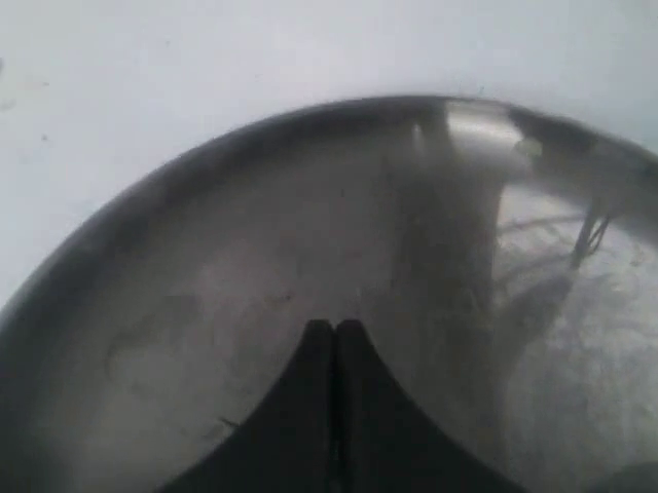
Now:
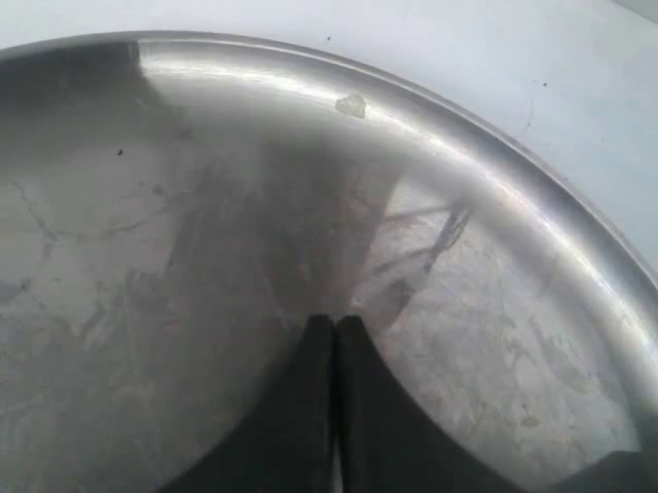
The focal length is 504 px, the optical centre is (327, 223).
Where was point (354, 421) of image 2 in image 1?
on the gripper
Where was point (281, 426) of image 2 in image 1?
on the gripper
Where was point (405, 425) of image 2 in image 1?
on the gripper
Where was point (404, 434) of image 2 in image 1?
on the gripper
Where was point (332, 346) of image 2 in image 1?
on the gripper
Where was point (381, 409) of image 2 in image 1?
on the gripper
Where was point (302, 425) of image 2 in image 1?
on the gripper
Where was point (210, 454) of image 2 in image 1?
on the gripper
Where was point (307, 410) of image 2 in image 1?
on the gripper
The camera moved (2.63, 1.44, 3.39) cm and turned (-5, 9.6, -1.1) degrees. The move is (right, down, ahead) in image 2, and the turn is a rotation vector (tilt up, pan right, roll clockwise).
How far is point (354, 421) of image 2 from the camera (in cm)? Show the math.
In image 1: it moves with the camera, so can't triangulate
Depth by eye ≈ 7.6 cm
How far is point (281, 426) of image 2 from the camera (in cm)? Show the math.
In image 1: it moves with the camera, so can't triangulate
Depth by eye ≈ 7.4 cm
